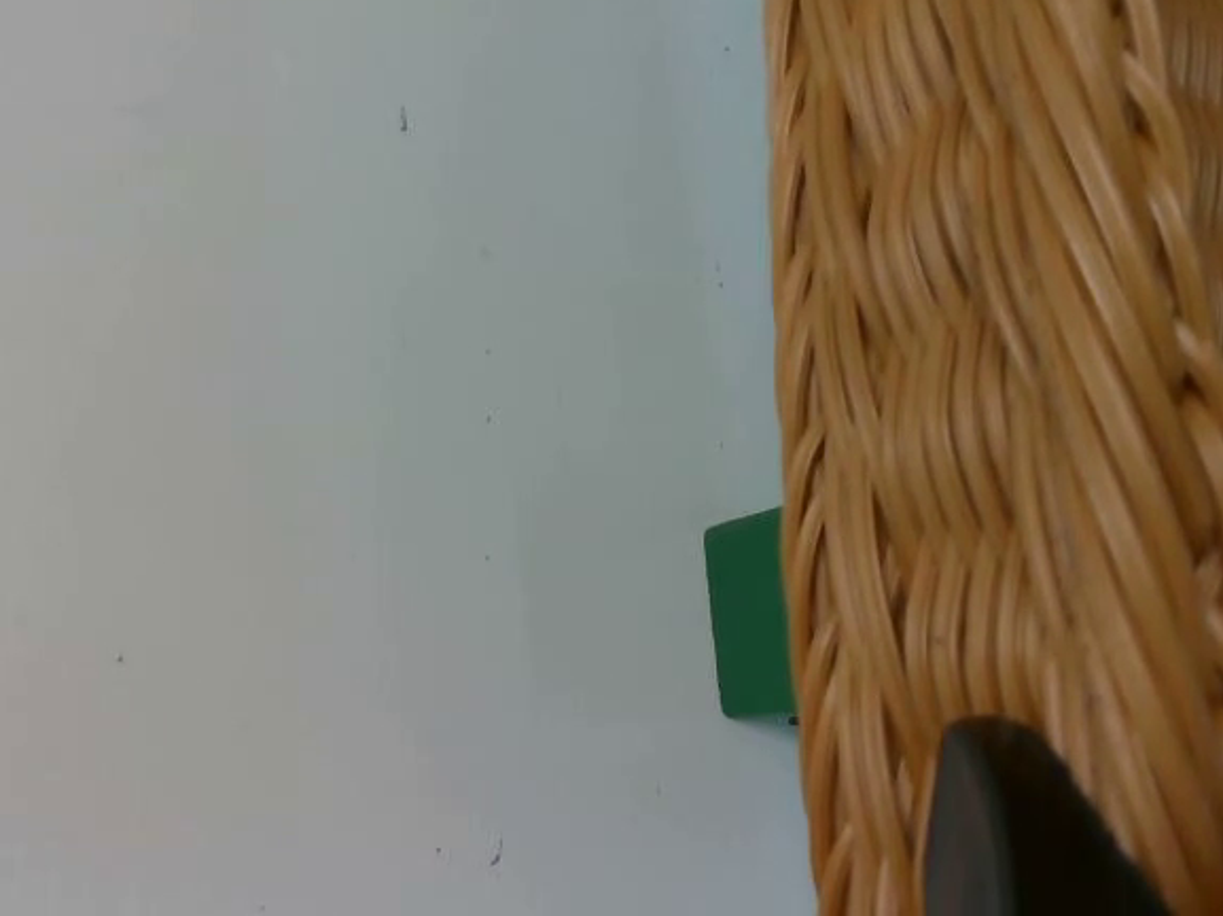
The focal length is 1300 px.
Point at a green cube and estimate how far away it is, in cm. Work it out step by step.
Position in the image: (751, 618)
Opposite edges: (741, 519), (758, 719)
Apparent span = √((758 − 741)² + (719 − 519)²) = 201 px
True span ≈ 5.3 cm
Distance = focal length × true span / apparent span = 1300 × 5.3 / 201 = 34.3 cm
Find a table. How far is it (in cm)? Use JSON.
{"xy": [310, 431], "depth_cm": 30.7}
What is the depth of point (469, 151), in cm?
35.8
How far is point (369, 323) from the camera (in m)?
0.324
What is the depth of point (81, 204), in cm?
29.2
